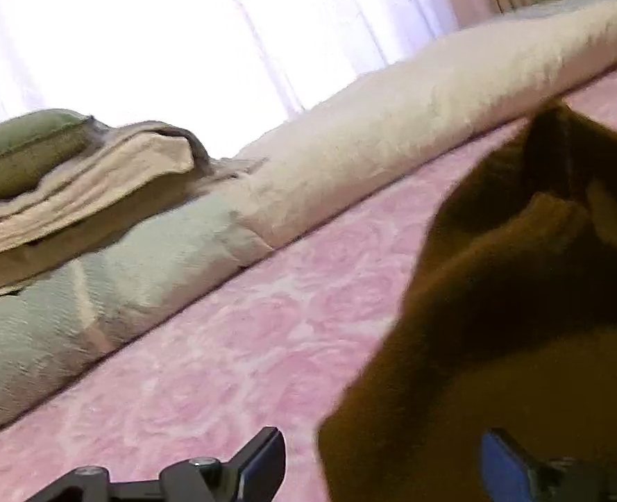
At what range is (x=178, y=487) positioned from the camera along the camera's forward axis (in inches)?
3.42

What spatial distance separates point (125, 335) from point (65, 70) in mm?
1201

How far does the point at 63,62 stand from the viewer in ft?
4.764

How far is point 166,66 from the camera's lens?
1.545 meters

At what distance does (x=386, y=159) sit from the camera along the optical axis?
692 millimetres

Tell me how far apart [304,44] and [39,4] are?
909 millimetres

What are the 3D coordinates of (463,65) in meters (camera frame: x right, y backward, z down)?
(0.251, -0.812, -0.320)

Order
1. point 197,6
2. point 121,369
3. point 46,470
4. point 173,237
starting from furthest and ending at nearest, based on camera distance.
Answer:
point 197,6
point 173,237
point 121,369
point 46,470

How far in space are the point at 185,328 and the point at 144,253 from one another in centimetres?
14.5

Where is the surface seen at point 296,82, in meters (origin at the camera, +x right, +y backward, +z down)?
(-0.052, -1.649, -0.557)

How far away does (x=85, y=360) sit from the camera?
2.085 feet

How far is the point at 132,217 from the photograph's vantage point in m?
0.757

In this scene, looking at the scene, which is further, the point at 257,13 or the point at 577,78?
the point at 257,13

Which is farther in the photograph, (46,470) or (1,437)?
(1,437)

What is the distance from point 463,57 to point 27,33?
1344mm

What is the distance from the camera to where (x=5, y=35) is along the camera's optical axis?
1.370 m

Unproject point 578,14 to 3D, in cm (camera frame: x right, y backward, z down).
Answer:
(48.0, -80.1, -46.1)

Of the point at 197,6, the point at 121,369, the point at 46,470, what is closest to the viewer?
the point at 46,470

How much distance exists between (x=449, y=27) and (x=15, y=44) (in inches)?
57.97

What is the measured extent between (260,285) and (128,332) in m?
0.195

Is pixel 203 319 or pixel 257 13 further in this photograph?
pixel 257 13

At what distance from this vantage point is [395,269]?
0.478 metres

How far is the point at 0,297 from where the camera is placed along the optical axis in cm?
71.0
